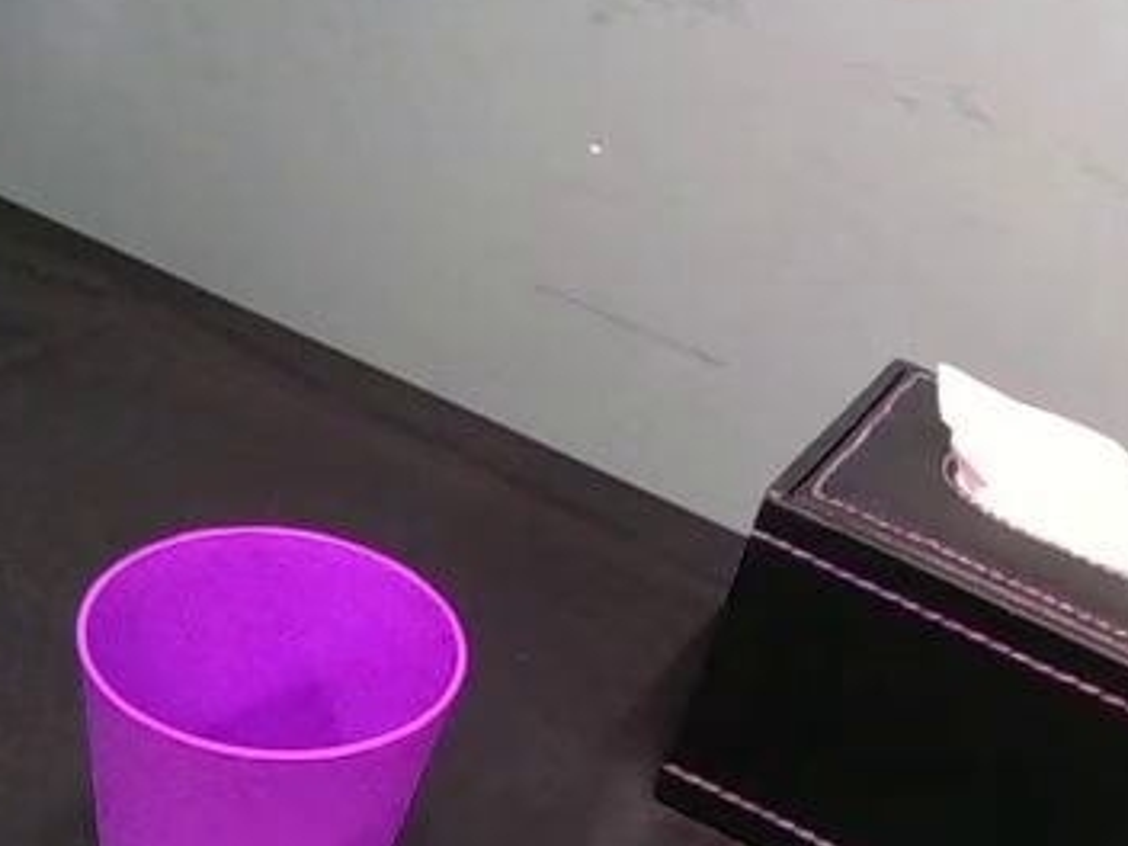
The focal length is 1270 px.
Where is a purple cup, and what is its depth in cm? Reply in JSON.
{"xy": [273, 668], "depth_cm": 25.4}
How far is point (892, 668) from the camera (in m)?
0.291
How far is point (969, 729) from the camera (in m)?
0.290
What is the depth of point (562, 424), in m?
0.770
